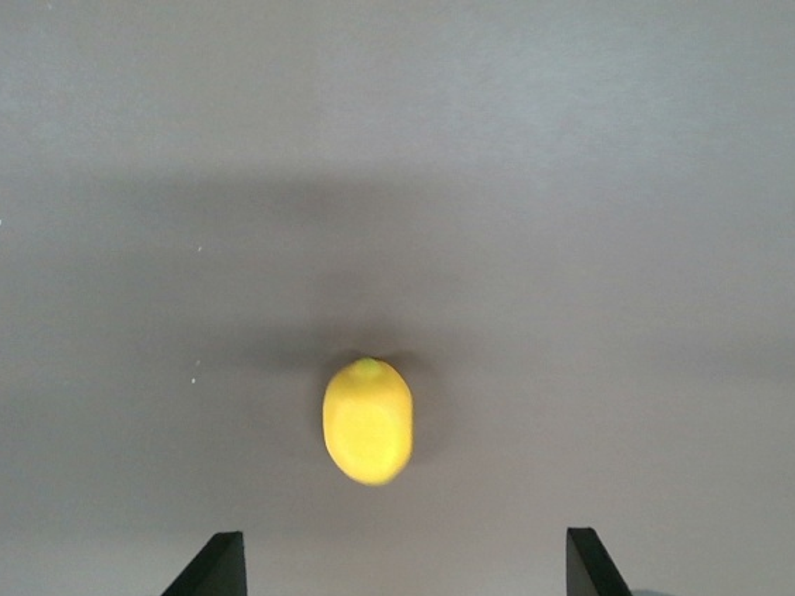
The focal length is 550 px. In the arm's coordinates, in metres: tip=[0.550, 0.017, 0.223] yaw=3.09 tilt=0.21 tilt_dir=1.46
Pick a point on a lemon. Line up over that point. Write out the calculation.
Lemon: pixel (368, 420)
Where the gripper would land: (426, 320)
Offset right in the picture ≈ -0.036 m
Offset up in the picture ≈ -0.051 m
Picture right, in the arm's axes = (cos(yaw), sin(yaw)) = (cos(3.09), sin(3.09)) = (-0.999, 0.052)
Picture up, in the arm's axes = (-sin(yaw), cos(yaw)) = (-0.052, -0.999)
Move = offset right × picture right + offset up × picture up = -0.036 × (-0.999, 0.052) + (-0.051) × (-0.052, -0.999) = (0.039, 0.049) m
Target = tip + move = (0.550, 0.017) + (0.039, 0.049) = (0.589, 0.066) m
Length of the move = √(0.039² + 0.049²) = 0.063 m
Lined up to begin with (within 0.02 m)? 0.063 ≥ 0.02, so no
